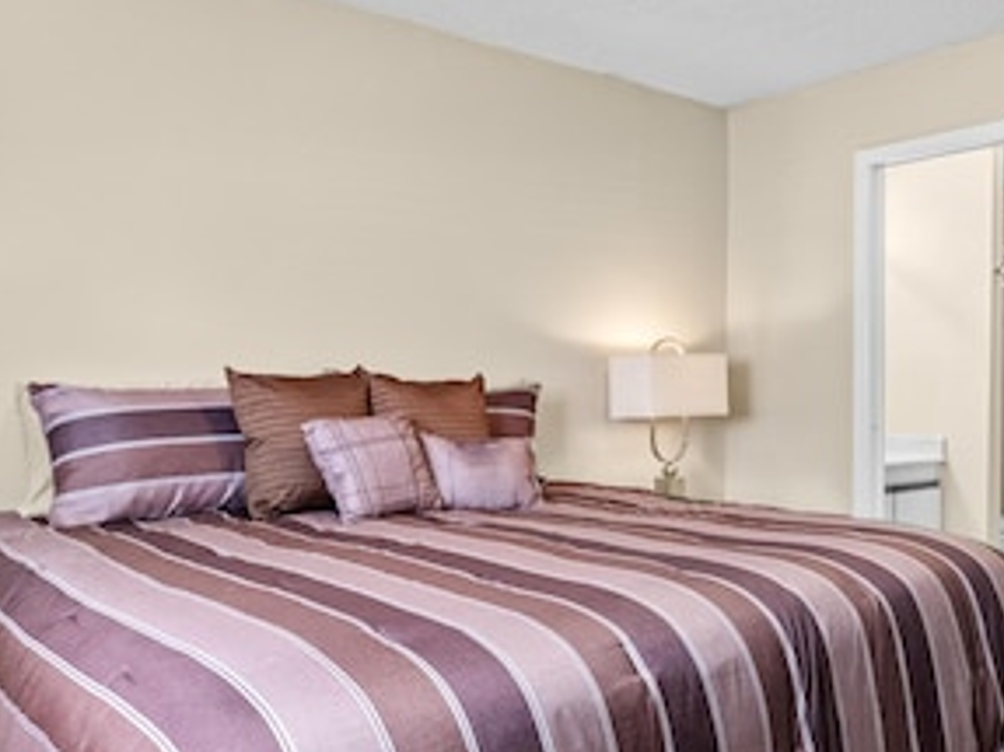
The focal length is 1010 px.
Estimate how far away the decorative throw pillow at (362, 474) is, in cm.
280.7
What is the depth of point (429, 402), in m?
3.174
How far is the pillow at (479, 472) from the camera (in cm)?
292.8
